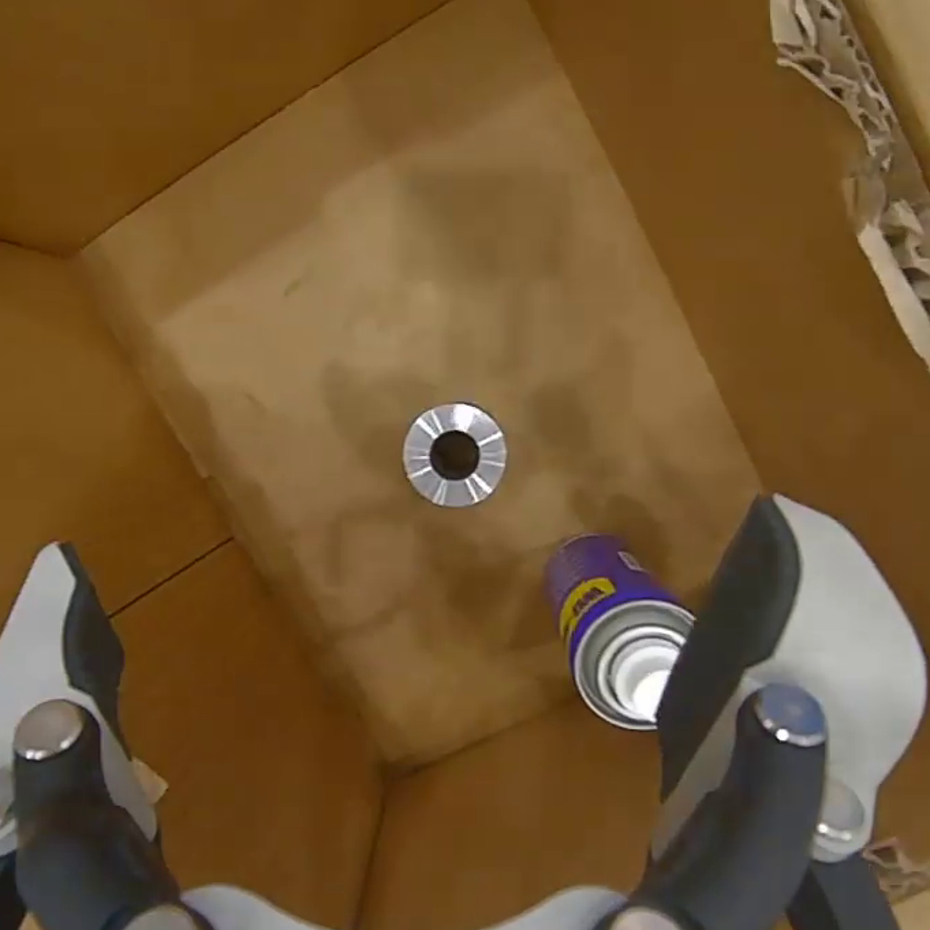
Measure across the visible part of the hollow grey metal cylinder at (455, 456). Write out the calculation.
True span ≈ 4.2 cm
Edges: (455, 403), (455, 507)
Span in the image = 507 − 403 = 104 px
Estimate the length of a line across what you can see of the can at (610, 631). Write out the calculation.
True span ≈ 4.0 cm
Edges: (570, 672), (659, 585)
Span in the image = √((659 − 570)² + (672 − 585)²) = 124 px
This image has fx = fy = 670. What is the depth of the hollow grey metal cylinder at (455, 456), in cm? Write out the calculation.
Depth = focal length × true span / span in the image = 670 × 4.2 / 104 = 27.1 cm
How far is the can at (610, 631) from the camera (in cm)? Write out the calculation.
Depth = focal length × true span / span in the image = 670 × 4.0 / 124 = 21.6 cm
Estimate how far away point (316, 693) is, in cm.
30.0
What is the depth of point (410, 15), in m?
0.260
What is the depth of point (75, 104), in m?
0.204
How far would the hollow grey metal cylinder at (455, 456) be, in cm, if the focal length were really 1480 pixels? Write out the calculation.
Depth = focal length × true span / span in the image = 1480 × 4.2 / 104 = 59.8 cm
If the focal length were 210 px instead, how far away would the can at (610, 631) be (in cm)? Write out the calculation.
Depth = focal length × true span / span in the image = 210 × 4.0 / 124 = 6.8 cm
